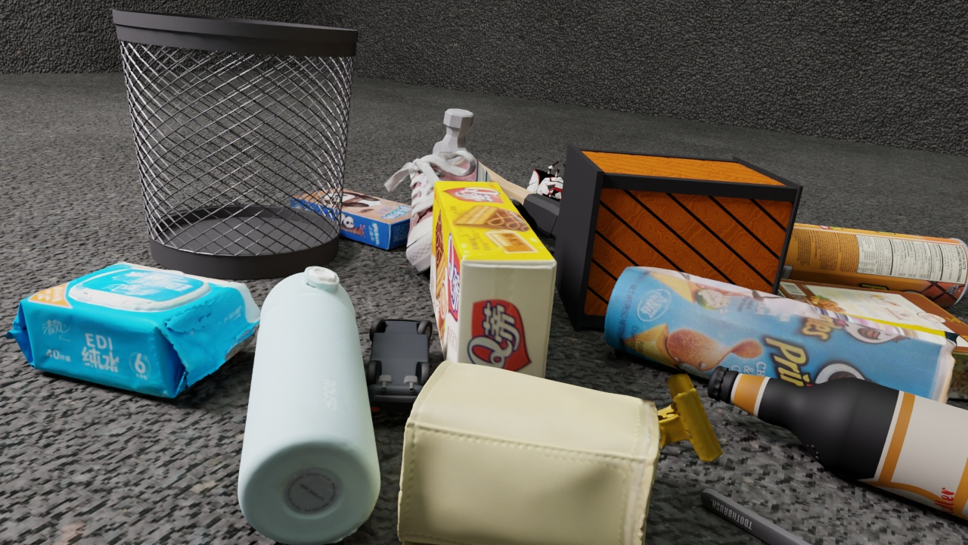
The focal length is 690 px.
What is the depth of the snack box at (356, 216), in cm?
82.8
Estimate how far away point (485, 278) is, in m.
0.517
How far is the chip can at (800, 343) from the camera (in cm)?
51.4
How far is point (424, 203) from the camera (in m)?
0.713
